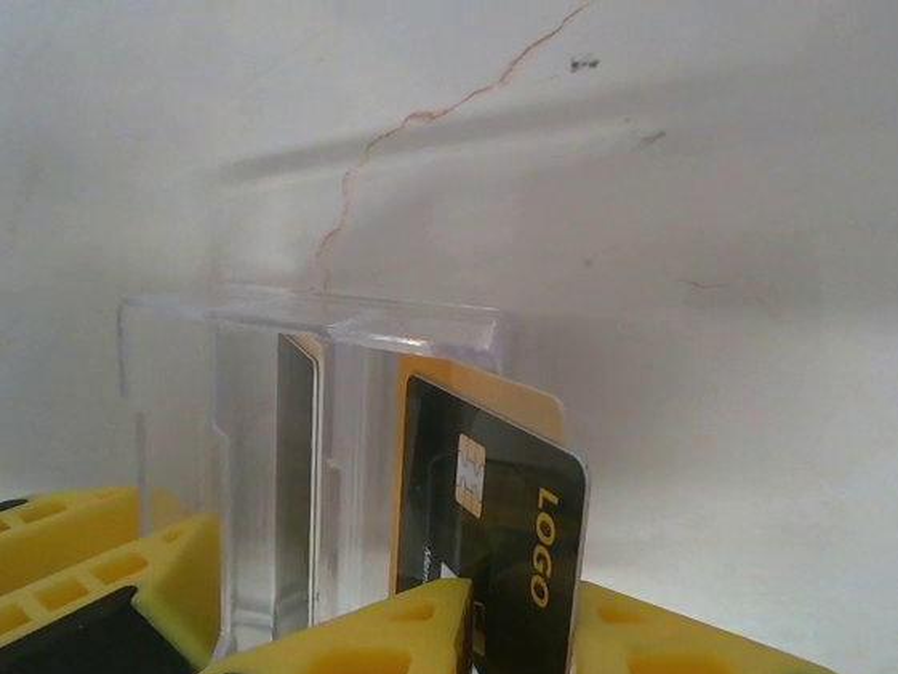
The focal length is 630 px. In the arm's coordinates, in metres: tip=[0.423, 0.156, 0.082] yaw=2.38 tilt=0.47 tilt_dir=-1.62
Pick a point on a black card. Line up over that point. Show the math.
Black card: pixel (500, 535)
Spot straight below the gripper: (518, 609)
Offset right in the picture ≈ -0.001 m
Offset up in the picture ≈ 0.013 m
Picture right, in the arm's axes = (cos(yaw), sin(yaw)) = (cos(2.38), sin(2.38)) = (-0.724, 0.690)
Picture up, in the arm's axes = (-sin(yaw), cos(yaw)) = (-0.690, -0.724)
Move = offset right × picture right + offset up × picture up = -0.001 × (-0.724, 0.690) + 0.013 × (-0.690, -0.724) = (-0.008, -0.010) m
Goal = tip + move = (0.423, 0.156) + (-0.008, -0.010) = (0.415, 0.146) m
Distance to move = √((-0.008)² + (-0.010)²) = 0.013 m
Lined up to begin with (within 0.02 m)? 0.013 < 0.02, so yes
